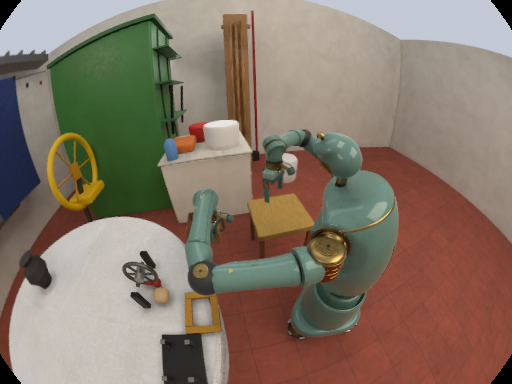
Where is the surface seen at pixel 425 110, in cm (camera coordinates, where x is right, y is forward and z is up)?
(423.2, 282.0, 203.5)

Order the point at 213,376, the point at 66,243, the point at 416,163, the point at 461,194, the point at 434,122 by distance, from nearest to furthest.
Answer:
the point at 213,376
the point at 66,243
the point at 461,194
the point at 434,122
the point at 416,163

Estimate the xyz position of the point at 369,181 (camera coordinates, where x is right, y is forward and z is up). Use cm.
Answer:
(37.1, 51.7, 3.4)

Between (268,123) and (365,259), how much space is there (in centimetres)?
334.2

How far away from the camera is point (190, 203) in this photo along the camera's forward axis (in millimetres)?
1894

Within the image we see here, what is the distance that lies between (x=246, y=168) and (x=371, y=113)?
3982 mm

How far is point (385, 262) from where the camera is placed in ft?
1.49

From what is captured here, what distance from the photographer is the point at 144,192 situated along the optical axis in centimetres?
202.8

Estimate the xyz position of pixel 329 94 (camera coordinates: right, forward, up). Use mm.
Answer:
(1562, 3284, 2072)

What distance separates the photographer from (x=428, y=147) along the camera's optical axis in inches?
119.24

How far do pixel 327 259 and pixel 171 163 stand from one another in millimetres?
1602

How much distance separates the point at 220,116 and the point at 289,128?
4.620 feet

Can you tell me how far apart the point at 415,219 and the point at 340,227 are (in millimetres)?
2464

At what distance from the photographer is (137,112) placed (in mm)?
1522

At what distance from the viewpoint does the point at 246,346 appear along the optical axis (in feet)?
3.07

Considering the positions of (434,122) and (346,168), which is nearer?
(346,168)

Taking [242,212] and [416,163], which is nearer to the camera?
[242,212]

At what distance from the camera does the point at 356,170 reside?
44.6 cm

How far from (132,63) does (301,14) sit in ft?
10.33

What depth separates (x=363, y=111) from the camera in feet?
11.94

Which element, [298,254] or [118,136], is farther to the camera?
[118,136]

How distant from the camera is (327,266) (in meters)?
0.38

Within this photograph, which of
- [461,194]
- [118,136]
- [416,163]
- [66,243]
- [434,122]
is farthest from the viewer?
[416,163]
